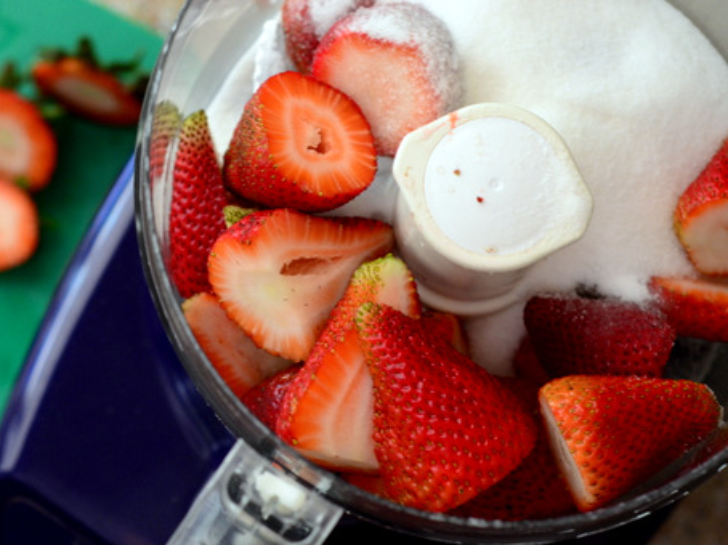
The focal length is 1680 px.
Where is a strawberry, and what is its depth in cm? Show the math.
Location: (343, 375)
Edges: (313, 460), (387, 255)
Size in pixels = √((387 - 313)² + (460 - 255)²) = 218 px
Physical size ≈ 3.7 cm
Depth = focal length × physical size / size in pixels = 1680 × 3.7 / 218 = 28.5 cm
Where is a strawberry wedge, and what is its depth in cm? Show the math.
Location: (291, 273)
Edges: (223, 308), (384, 223)
Size in pixels = √((384 - 223)² + (308 - 223)²) = 182 px
Physical size ≈ 3.1 cm
Depth = focal length × physical size / size in pixels = 1680 × 3.1 / 182 = 28.6 cm
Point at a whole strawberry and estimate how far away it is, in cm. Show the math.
Location: (436, 415)
Edges: (368, 303), (483, 489)
Size in pixels = √((483 - 368)² + (489 - 303)²) = 219 px
Physical size ≈ 3.6 cm
Depth = focal length × physical size / size in pixels = 1680 × 3.6 / 219 = 27.6 cm
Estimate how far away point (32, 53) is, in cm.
46.7
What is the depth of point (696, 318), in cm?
29.8
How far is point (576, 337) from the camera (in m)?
0.29
